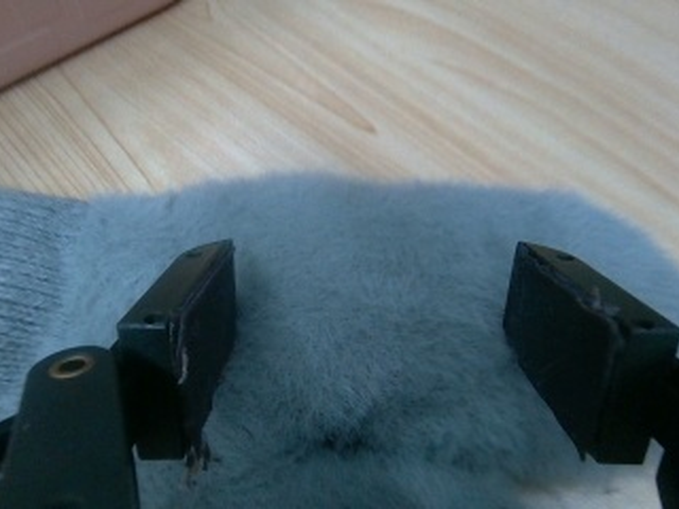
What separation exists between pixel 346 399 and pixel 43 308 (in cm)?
6.9

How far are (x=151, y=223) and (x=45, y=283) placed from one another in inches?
1.08

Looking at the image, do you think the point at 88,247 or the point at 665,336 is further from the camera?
the point at 88,247

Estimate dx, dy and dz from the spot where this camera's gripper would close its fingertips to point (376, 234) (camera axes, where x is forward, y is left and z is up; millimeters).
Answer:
(2, -4, 11)

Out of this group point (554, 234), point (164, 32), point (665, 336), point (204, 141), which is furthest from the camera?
point (164, 32)

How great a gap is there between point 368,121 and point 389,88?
2.1 centimetres

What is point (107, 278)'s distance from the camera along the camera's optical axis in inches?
4.06

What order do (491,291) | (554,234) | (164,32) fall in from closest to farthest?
1. (491,291)
2. (554,234)
3. (164,32)

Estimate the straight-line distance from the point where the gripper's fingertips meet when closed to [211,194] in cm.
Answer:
4.8

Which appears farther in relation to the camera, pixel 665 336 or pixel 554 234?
pixel 554 234

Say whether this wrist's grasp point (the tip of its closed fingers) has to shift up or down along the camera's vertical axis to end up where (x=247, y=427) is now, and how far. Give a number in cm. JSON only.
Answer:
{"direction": "down", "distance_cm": 2.7}

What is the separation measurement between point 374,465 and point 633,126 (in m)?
0.166

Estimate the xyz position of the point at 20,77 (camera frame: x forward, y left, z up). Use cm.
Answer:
(17.0, 12.1, 6.7)

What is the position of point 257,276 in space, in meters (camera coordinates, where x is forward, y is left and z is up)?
(0.104, 0.019, -0.005)

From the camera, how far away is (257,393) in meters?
0.091

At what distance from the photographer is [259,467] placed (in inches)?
3.42

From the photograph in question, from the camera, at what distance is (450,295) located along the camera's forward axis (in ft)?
0.342

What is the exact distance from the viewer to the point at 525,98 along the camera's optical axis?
0.184 m

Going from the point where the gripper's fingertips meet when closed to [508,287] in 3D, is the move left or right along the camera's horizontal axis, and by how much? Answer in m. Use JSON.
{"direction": "right", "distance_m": 0.031}

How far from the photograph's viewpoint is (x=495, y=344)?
99 millimetres

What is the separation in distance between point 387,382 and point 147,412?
45 millimetres

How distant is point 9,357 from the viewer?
94 millimetres

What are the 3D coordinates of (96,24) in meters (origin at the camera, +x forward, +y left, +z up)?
(0.177, 0.095, 0.090)

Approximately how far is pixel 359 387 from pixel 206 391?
0.097 ft

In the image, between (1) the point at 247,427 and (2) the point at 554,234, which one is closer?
(1) the point at 247,427

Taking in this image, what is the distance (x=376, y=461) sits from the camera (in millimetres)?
89

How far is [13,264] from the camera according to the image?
4.06 inches
